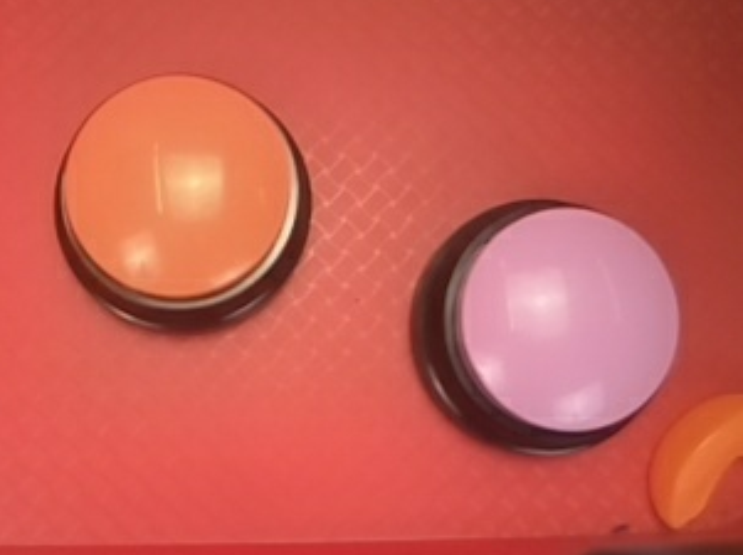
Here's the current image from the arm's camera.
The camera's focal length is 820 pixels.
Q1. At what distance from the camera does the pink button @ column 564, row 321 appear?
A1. 25.1 cm

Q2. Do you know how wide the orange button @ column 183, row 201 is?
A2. 7.9 cm

